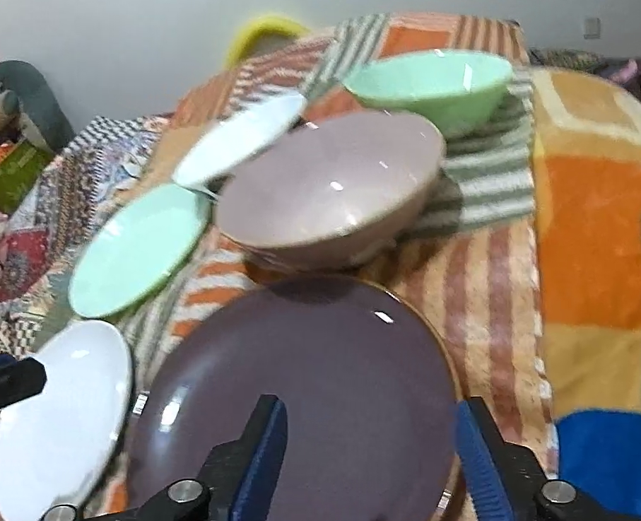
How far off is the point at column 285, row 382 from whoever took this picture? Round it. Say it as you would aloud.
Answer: Twenty-three centimetres.
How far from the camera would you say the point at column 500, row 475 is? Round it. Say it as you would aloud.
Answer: Eight centimetres.
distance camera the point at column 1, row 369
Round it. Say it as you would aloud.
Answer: Sixteen centimetres.
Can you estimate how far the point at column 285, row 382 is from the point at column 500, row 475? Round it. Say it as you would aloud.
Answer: Seventeen centimetres.
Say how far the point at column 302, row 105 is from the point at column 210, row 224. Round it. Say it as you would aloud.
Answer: Fourteen centimetres.
